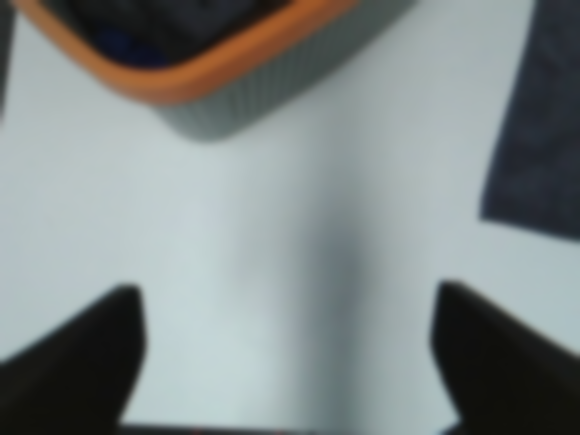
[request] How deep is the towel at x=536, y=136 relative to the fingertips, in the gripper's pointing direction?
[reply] Around 30.7 cm
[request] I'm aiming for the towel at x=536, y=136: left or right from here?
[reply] Right
